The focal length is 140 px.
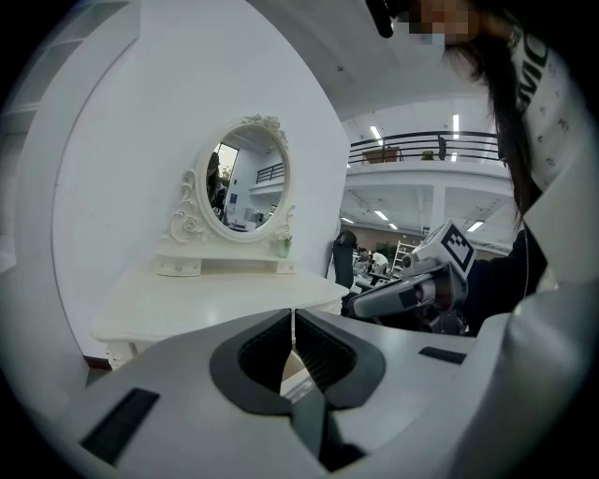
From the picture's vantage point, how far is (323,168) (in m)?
1.036

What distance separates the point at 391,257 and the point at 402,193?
3.082m

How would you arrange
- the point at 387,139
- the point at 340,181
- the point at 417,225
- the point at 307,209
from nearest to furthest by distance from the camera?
the point at 307,209 → the point at 340,181 → the point at 387,139 → the point at 417,225

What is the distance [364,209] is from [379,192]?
1300 mm

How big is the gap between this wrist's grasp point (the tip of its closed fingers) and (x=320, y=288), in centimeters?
61.0

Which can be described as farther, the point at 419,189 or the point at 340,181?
the point at 419,189

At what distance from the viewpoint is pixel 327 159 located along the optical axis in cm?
104.7

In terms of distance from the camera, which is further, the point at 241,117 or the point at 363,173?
the point at 363,173

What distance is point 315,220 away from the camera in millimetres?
1072

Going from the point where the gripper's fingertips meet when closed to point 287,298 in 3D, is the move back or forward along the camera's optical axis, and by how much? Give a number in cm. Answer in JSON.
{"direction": "forward", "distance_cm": 40.1}

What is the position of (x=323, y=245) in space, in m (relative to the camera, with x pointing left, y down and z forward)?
(-0.229, 0.058, 1.213)

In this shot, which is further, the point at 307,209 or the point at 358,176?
the point at 358,176

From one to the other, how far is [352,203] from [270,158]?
447.9 cm

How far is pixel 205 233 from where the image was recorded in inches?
22.34

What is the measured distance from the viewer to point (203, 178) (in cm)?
51.3

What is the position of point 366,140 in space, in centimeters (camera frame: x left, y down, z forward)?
(-184.8, -262.1, 309.7)

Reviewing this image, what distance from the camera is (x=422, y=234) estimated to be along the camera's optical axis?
4442mm

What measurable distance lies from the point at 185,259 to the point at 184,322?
263mm

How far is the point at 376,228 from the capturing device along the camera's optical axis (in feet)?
17.758

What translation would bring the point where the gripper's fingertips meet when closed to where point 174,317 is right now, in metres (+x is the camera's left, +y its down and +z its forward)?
(0.306, 0.139, 0.142)

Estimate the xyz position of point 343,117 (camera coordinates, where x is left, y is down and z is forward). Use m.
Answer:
(-1.316, -3.486, 3.197)

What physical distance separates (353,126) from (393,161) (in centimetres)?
244.5

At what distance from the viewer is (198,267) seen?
0.480 metres

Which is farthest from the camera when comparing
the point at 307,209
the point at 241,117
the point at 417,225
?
the point at 417,225

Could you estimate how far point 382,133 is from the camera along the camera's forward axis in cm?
377.0

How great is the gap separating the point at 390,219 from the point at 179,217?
606.9 centimetres

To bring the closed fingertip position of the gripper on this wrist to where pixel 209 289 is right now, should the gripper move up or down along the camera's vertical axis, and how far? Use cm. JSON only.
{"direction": "down", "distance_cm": 12.3}
